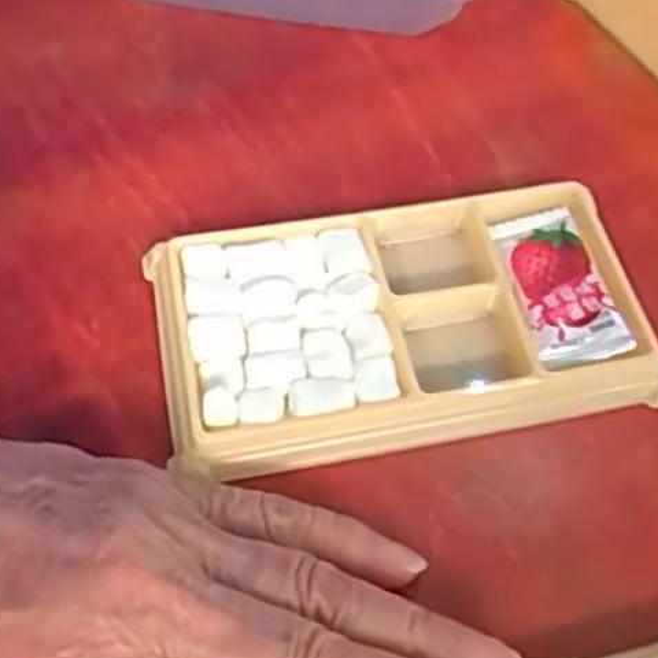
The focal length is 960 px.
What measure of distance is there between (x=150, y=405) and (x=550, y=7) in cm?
22.7

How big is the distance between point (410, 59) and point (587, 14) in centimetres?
7.3

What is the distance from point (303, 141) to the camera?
12.76 inches

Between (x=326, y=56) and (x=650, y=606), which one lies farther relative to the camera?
(x=326, y=56)

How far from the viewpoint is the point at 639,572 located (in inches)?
9.09

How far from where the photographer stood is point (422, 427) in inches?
9.83

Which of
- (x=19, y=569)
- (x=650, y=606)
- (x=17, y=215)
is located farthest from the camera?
(x=17, y=215)

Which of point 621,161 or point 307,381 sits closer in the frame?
point 307,381

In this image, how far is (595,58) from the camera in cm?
35.1

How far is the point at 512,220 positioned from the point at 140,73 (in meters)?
0.14

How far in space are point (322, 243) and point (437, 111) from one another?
3.25 inches

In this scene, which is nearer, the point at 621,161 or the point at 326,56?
the point at 621,161

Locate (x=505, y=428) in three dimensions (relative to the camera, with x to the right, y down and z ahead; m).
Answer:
(0.048, 0.027, 0.254)

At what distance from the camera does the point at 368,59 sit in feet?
1.14

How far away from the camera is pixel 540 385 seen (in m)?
0.25

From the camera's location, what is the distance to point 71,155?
0.32 meters

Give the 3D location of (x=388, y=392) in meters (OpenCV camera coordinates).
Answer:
(0.016, 0.017, 0.250)

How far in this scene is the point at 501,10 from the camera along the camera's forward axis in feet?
1.22

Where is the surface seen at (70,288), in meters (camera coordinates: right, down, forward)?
(-0.075, -0.012, 0.282)

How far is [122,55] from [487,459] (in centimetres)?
19.9

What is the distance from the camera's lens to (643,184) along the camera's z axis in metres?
0.31

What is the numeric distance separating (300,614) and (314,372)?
0.243 feet

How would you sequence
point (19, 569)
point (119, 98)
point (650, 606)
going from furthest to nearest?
point (119, 98), point (650, 606), point (19, 569)
